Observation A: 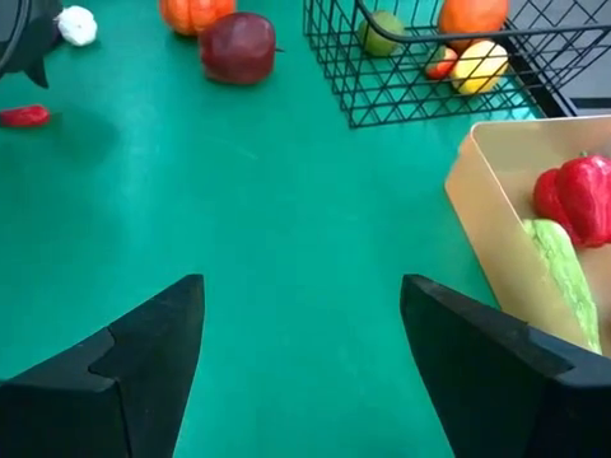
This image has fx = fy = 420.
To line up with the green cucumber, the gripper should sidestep right.
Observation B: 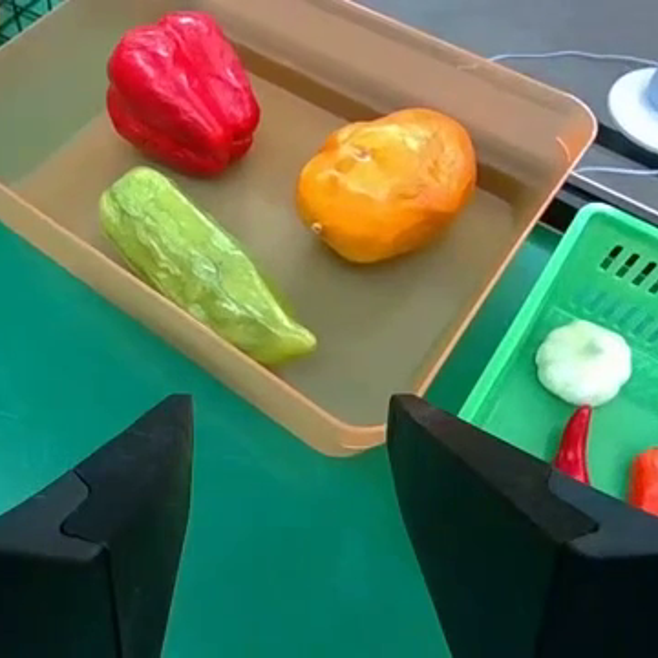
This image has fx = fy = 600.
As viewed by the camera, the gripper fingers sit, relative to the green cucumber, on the right.
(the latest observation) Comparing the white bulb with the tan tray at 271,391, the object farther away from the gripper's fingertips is the white bulb.
